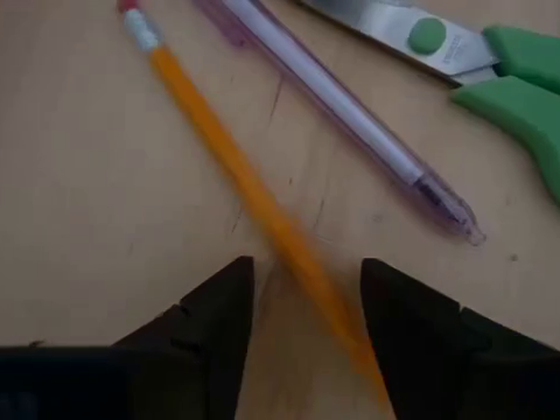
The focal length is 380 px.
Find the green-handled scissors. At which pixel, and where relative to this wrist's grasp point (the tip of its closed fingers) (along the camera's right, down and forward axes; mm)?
(555, 106), offset (75, -52, 6)

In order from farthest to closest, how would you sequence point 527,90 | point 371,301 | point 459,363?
point 527,90 > point 371,301 > point 459,363

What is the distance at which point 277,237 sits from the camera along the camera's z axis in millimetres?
114

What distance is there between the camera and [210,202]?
0.385ft

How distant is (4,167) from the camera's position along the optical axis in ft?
0.38

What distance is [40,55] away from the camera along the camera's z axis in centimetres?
12.0

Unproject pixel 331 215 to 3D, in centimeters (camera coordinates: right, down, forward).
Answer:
(1.6, 0.2, 11.9)

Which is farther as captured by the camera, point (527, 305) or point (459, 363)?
point (527, 305)

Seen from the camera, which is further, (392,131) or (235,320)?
(392,131)

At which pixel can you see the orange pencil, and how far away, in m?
(253,195), 0.115 m

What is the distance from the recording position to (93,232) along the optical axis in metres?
0.12

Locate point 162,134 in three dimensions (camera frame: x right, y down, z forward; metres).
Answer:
(-0.037, -0.024, 0.119)

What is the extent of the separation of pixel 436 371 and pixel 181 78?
105 mm

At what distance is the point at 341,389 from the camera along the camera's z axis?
0.371 ft

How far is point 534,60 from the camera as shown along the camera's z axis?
0.12 meters

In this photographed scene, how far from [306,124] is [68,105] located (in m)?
0.07

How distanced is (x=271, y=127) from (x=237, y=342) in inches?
2.65

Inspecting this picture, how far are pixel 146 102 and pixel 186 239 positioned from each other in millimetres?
46

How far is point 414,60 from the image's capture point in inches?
4.75
